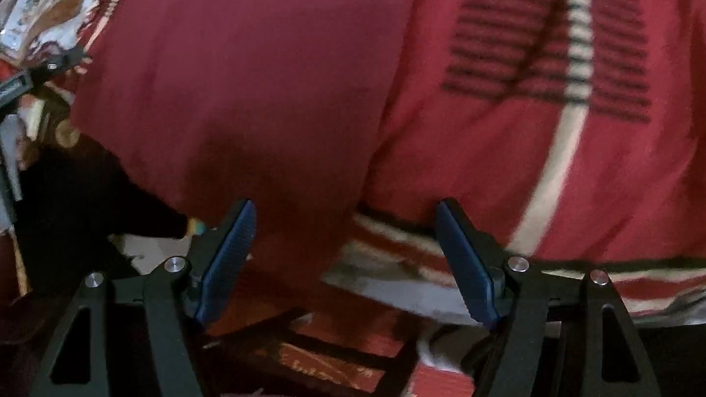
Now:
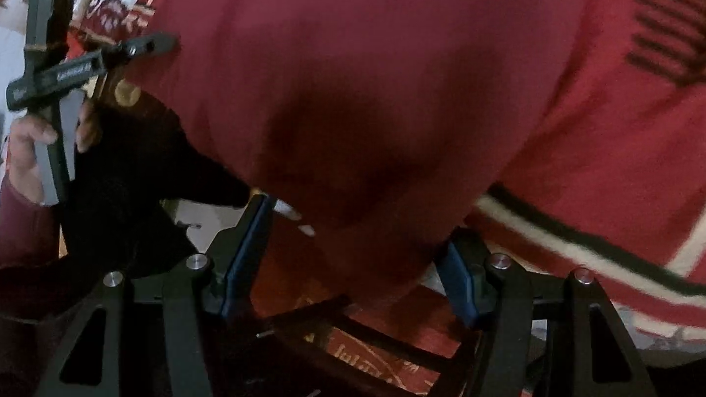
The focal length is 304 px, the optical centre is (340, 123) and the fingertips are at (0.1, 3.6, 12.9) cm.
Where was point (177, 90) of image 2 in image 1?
[112, 133]
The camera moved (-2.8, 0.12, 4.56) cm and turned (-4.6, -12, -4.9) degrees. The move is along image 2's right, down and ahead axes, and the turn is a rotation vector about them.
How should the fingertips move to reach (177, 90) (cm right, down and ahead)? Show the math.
In image 1: (112, 133)
Lens distortion: too large to triangulate
Estimated depth ≈ 20.5 cm
Right of the camera ≈ -12.3 cm
Down from the camera ≈ -2.5 cm
From the fingertips = (right, down, depth) - fingertips = (-12.3, -2.5, 20.5) - (0.1, 3.6, 12.9) = (-12.4, -6.1, 7.6) cm
If I closed now, would that point be between the fingertips? no
